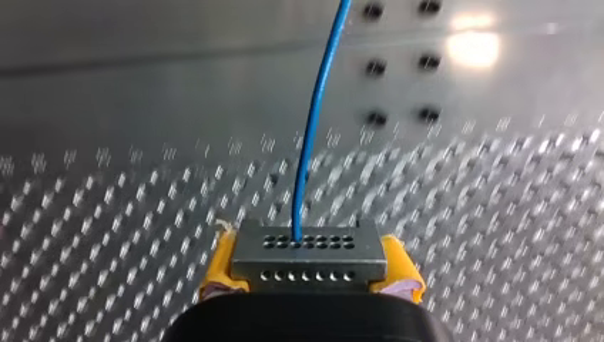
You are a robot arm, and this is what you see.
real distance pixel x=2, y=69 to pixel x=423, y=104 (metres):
0.241
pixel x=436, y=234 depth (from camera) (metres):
0.278
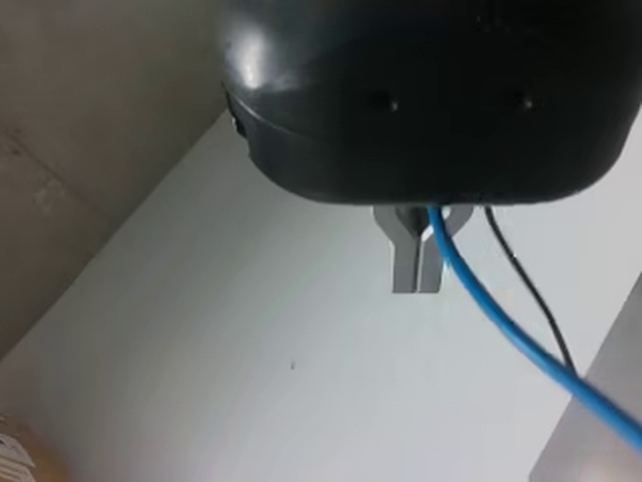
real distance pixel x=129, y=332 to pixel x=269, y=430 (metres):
0.702
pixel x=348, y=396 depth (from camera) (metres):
1.222
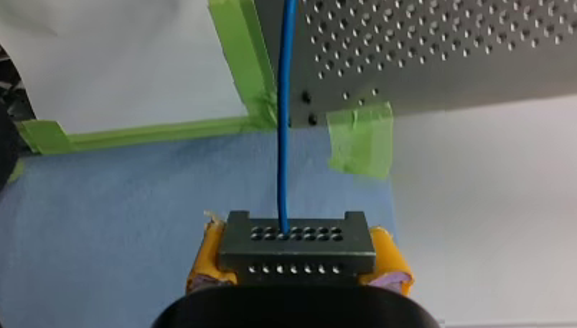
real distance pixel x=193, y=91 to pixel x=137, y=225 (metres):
0.280
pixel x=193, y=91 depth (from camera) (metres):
0.479
